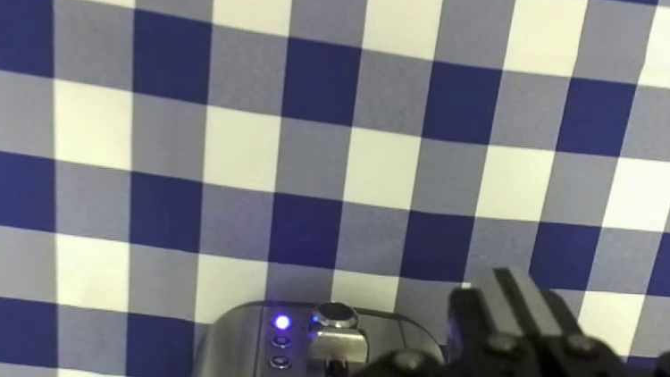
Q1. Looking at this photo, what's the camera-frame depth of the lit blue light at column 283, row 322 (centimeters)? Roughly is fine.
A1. About 36 cm

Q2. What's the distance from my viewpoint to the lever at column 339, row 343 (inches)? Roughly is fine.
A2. About 13 in

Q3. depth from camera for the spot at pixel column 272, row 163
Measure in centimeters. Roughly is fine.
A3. About 38 cm

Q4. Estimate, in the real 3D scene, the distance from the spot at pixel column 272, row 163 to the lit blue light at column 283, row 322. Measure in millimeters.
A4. About 90 mm

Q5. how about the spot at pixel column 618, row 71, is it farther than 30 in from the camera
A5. No

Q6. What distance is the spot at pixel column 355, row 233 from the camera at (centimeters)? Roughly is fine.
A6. About 39 cm

